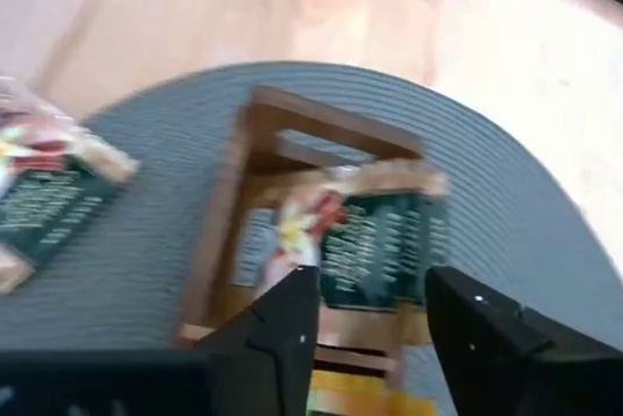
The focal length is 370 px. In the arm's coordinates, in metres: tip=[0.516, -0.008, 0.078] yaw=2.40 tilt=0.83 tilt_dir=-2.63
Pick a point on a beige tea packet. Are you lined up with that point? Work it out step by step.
Beige tea packet: at (363, 236)
Spot straight below the gripper: (349, 286)
Offset right in the image ≈ 0.004 m
Offset up in the image ≈ 0.018 m
Image right, in the arm's axes = (cos(yaw), sin(yaw)) = (cos(2.40), sin(2.40)) = (-0.737, 0.675)
Image up, in the arm's axes = (-sin(yaw), cos(yaw)) = (-0.675, -0.737)
Move = offset right × image right + offset up × image up = 0.004 × (-0.737, 0.675) + 0.018 × (-0.675, -0.737) = (-0.015, -0.011) m
New position = tip + move = (0.516, -0.008) + (-0.015, -0.011) = (0.501, -0.019) m
Length of the move = √((-0.015)² + (-0.011)²) = 0.019 m
Lined up (within 0.02 m)? 0.019 < 0.02, so yes
